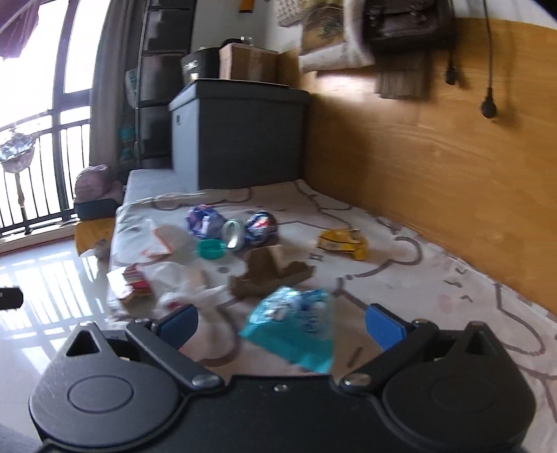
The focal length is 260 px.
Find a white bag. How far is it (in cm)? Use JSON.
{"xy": [181, 279], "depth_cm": 32.4}
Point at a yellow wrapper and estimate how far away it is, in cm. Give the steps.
Pixel: (343, 242)
Opposite edges: (320, 233), (368, 248)
Span in pixels = sqrt((368 - 320)^2 + (248 - 233)^2) = 50 px
Physical span ≈ 9.5 cm
Depth = focal length * physical span / span in pixels = 260 * 9.5 / 50 = 49.4 cm
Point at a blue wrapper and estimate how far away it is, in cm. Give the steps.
Pixel: (296, 328)
Opposite edges: (281, 358), (315, 289)
Span in pixels = sqrt((315 - 281)^2 + (358 - 289)^2) = 77 px
Physical span ≈ 8.5 cm
Depth = focal length * physical span / span in pixels = 260 * 8.5 / 77 = 28.7 cm
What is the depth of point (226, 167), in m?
0.731
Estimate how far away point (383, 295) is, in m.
0.371
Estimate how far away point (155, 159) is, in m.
1.259
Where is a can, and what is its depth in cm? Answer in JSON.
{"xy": [251, 230], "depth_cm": 47.7}
